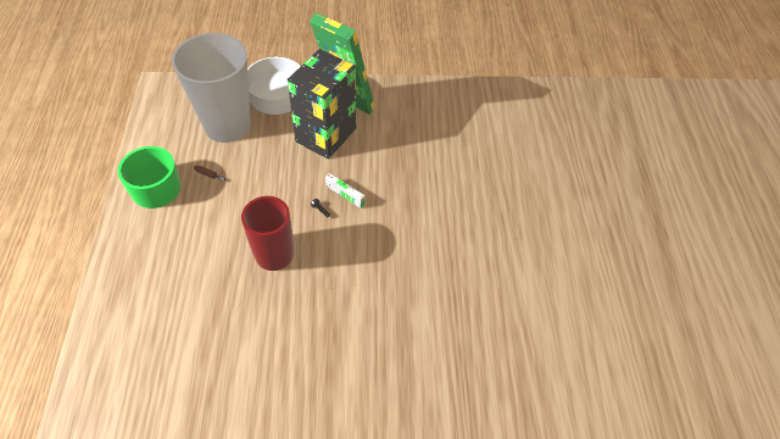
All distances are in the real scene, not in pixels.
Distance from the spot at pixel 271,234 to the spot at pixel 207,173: 174mm
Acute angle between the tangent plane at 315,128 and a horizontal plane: 90 deg
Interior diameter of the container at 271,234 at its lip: 42mm
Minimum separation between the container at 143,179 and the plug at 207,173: 20mm
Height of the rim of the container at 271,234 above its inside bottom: 71mm
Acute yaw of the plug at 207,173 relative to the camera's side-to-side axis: 25 deg
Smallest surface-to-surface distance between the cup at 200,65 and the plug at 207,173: 44mm
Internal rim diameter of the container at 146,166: 54mm
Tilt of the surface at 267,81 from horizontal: 0 deg
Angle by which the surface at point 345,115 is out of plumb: 0 deg
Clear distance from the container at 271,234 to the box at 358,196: 84mm
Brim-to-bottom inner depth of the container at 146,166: 35mm
